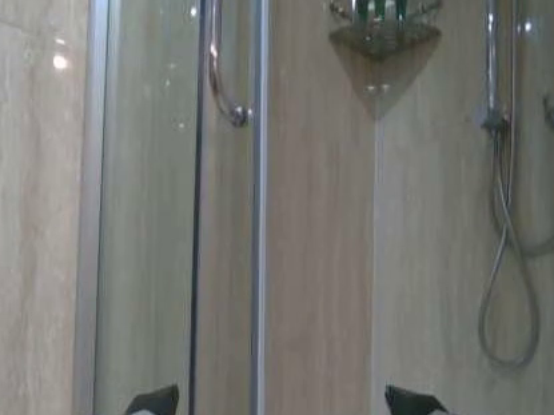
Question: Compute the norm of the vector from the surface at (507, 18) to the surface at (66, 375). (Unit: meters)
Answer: About 1.151 meters, straight-line.

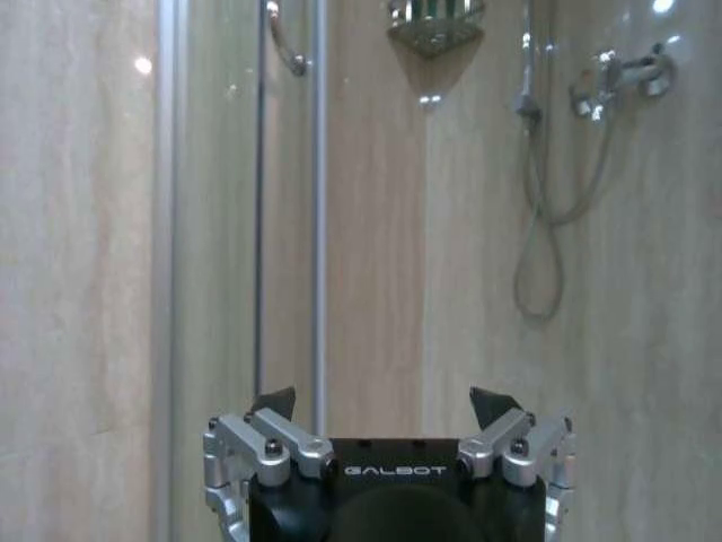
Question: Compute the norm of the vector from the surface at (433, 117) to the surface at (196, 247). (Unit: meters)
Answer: About 0.886 meters, straight-line.

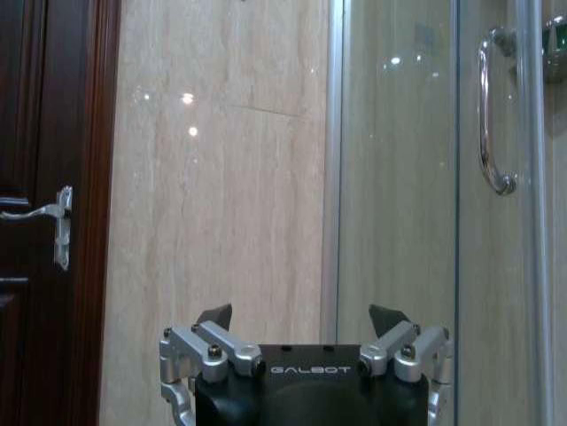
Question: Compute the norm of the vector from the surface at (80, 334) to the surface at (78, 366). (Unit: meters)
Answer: About 0.052 meters, straight-line.

